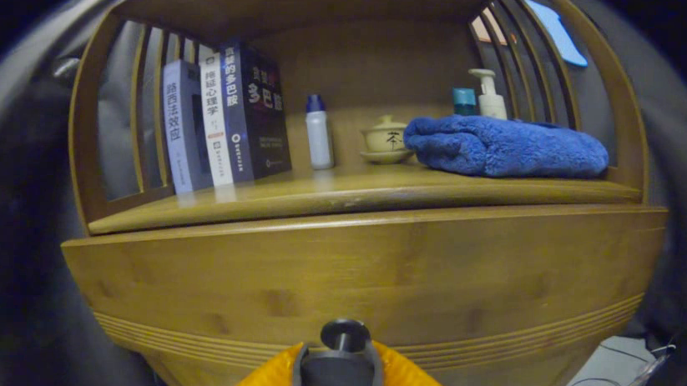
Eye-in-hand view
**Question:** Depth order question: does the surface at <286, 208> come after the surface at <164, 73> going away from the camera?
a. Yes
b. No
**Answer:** b.

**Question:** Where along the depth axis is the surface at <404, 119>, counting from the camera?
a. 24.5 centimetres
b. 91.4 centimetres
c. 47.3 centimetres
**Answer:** c.

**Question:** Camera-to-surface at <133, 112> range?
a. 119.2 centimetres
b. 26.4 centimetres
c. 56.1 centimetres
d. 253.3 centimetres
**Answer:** b.

